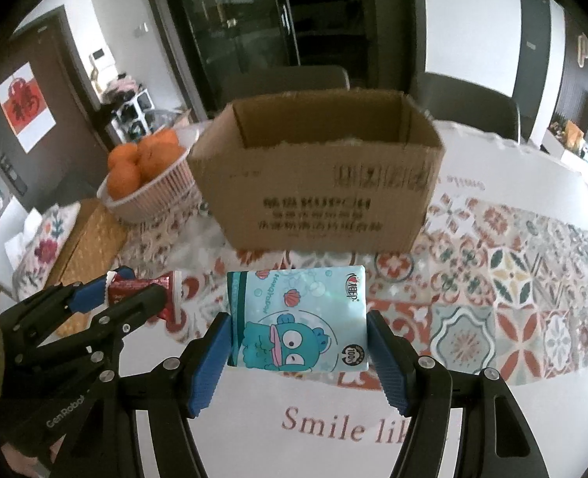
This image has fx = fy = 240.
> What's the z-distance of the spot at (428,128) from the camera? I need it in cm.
Roughly 18.6 centimeters
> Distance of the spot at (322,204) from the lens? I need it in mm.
Roughly 223 millimeters
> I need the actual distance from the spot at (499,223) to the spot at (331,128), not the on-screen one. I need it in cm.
Roughly 30.0 centimeters
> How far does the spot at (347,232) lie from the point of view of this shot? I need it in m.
Roughly 0.251 meters
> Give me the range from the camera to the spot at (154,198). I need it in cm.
Roughly 37.4 centimeters
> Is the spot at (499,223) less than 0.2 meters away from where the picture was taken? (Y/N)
N
